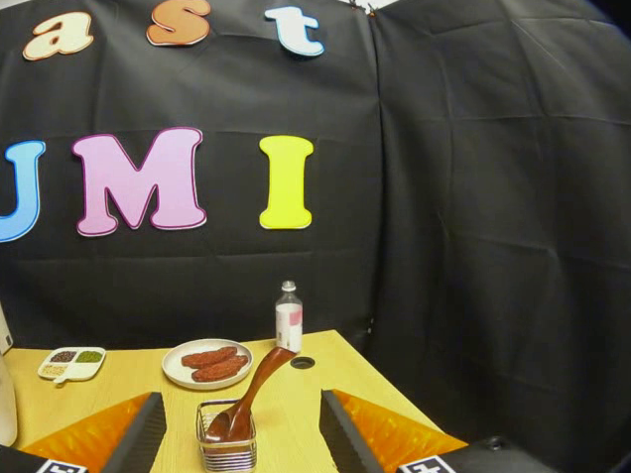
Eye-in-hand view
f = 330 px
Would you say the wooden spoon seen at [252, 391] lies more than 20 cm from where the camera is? yes
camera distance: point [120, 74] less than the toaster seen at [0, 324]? no
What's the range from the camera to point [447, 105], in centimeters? 84.6 cm
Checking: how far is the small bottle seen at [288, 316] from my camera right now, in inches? 27.1 in
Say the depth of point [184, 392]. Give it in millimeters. 508 mm
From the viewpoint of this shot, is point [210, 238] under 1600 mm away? yes
